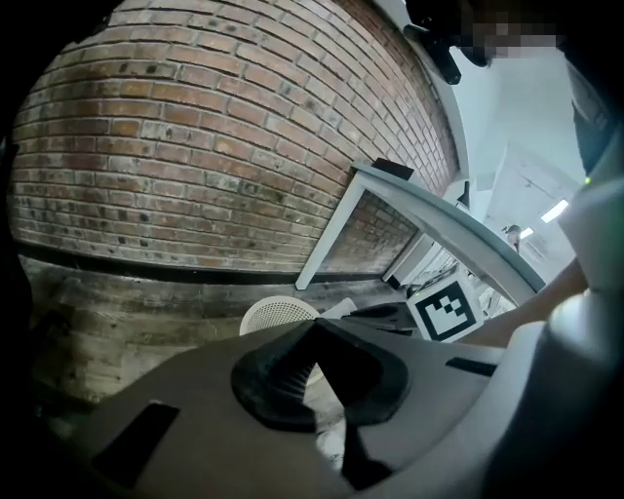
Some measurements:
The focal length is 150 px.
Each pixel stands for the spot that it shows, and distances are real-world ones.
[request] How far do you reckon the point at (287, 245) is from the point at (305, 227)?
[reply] 12.4 cm
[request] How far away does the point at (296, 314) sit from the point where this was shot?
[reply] 50.2 cm
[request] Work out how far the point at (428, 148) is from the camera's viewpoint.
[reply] 70.2 cm
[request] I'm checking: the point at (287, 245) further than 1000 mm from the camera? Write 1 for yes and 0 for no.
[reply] 0
